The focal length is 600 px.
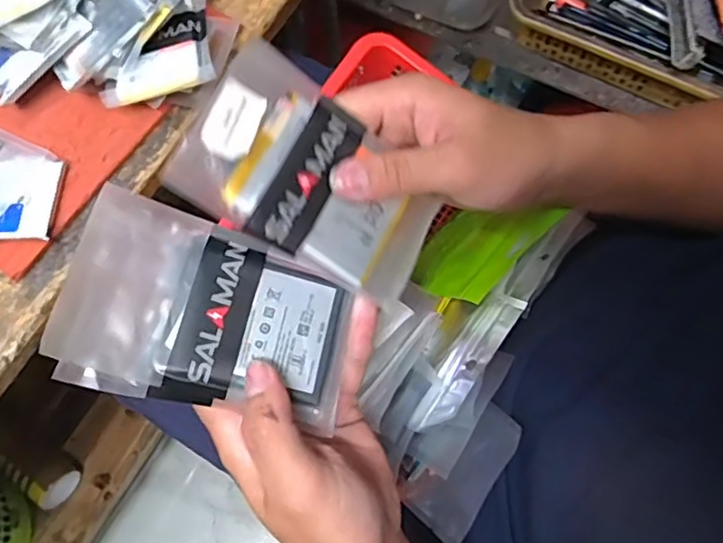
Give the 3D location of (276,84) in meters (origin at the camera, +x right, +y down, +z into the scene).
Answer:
(-0.041, -0.091, 0.293)

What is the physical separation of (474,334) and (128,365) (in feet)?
0.680

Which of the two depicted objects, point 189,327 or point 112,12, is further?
point 112,12

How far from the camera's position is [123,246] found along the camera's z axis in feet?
0.939

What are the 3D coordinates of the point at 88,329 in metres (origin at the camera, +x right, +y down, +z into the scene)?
(-0.121, 0.026, 0.269)

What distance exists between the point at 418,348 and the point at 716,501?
6.76 inches

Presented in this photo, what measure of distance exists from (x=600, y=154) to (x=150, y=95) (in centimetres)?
30.4

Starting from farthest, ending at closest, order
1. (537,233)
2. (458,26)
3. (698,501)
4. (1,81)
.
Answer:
(458,26), (1,81), (537,233), (698,501)

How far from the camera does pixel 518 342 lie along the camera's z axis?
37.6cm

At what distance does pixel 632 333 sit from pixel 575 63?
398 mm

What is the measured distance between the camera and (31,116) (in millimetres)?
446

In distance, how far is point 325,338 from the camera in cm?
30.4

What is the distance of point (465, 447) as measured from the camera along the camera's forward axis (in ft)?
1.188

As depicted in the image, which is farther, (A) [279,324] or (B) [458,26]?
(B) [458,26]

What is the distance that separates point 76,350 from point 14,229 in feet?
0.643

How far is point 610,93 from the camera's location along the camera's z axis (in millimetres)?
643

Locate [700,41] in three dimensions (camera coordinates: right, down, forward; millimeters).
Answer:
(294, -199, 525)

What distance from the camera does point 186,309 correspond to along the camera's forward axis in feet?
0.942

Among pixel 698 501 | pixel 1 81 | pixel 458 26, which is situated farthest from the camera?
pixel 458 26

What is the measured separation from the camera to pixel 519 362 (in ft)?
1.210

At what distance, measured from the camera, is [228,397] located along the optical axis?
28.6cm

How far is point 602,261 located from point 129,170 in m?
0.333

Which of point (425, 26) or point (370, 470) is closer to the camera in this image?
point (370, 470)
